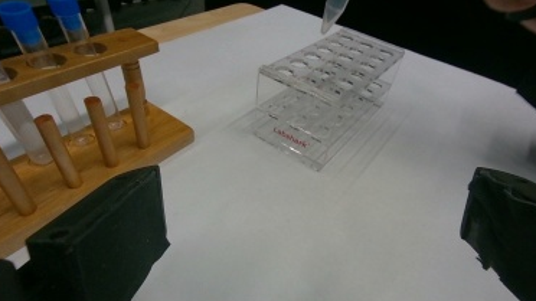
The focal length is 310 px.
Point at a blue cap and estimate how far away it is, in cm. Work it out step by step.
Location: (15, 12)
Opposite edges: (10, 28), (33, 13)
Apparent size = √((33 - 10)² + (28 - 13)²) = 27 px
True size ≈ 1.5 cm
Distance from the camera = focal length · true size / apparent size = 310 · 1.5 / 27 = 17.2 cm
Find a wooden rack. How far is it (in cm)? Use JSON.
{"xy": [6, 228], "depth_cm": 19.3}
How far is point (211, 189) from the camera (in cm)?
25.7
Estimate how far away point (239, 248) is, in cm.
22.1
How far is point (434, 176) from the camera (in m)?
0.30
